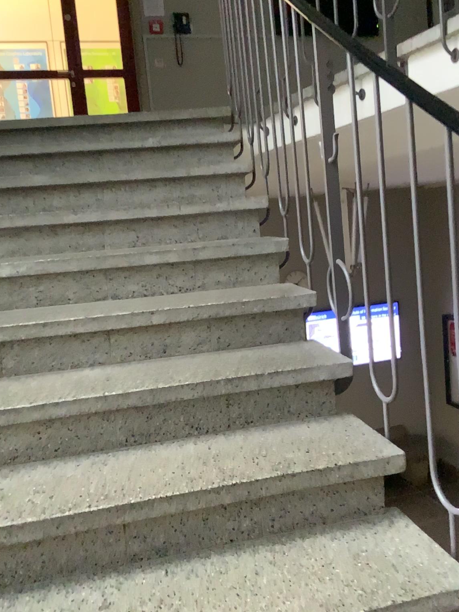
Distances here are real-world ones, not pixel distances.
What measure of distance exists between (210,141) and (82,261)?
1.06 metres

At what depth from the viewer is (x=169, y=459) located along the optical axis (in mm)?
1573

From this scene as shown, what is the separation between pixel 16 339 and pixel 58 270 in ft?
1.30

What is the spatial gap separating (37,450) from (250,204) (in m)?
1.34

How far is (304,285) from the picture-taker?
6.99ft

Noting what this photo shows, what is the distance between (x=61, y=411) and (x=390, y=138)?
5.78 ft

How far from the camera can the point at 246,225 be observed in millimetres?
2511

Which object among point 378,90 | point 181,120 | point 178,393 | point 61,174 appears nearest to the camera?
point 178,393

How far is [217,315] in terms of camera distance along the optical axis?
1.98 m

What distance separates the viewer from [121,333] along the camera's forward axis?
198cm

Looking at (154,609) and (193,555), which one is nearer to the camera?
(154,609)

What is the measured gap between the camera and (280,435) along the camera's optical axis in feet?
5.42

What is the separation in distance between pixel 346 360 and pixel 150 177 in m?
1.41

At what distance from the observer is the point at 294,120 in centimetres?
203

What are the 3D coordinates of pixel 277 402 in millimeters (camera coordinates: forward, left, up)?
(1756, -131, -265)

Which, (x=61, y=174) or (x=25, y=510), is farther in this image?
(x=61, y=174)

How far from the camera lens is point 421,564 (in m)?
1.30

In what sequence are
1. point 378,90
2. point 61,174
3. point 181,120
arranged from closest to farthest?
1. point 378,90
2. point 61,174
3. point 181,120

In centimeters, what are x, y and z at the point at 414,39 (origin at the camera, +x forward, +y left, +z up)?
(228, -66, 95)

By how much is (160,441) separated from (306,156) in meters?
1.02

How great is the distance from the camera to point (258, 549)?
141 cm

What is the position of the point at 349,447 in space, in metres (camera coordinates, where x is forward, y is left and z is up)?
(1.54, -0.29, -0.34)

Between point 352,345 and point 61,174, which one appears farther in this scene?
point 61,174
